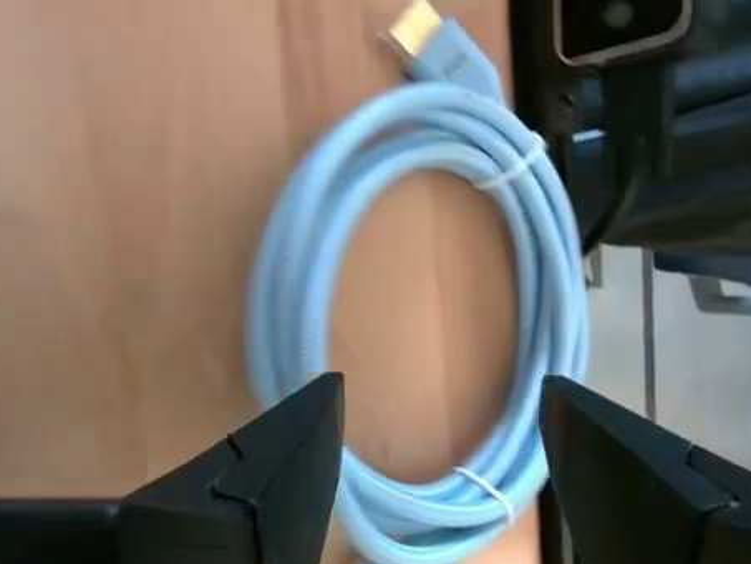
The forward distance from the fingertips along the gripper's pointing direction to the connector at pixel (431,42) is 0.09m.
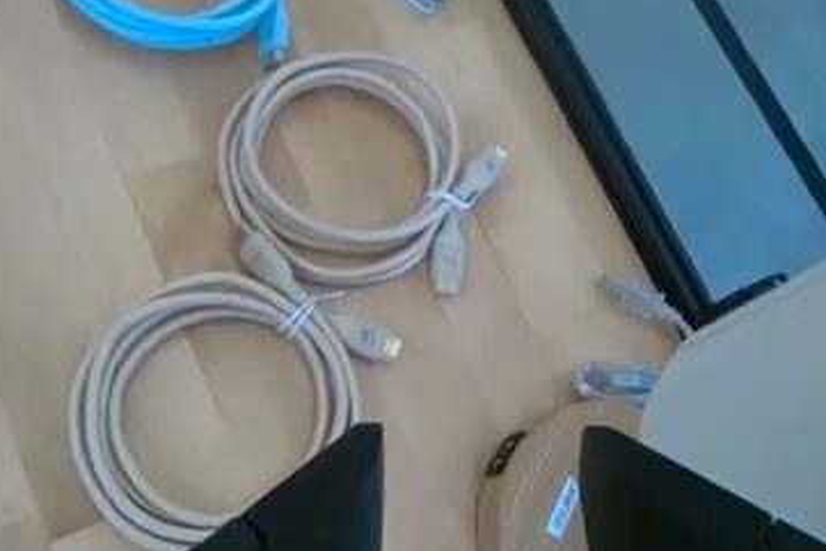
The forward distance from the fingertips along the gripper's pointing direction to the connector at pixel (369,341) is 0.29m.
